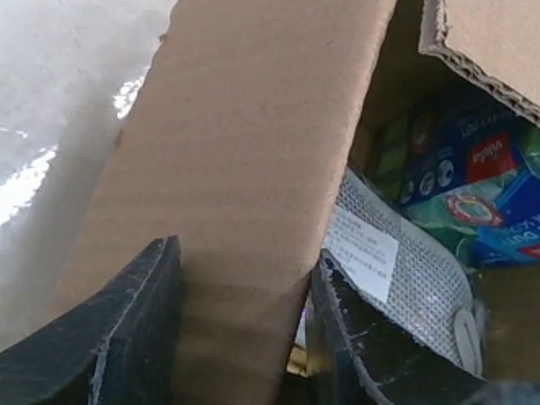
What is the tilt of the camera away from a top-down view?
30 deg

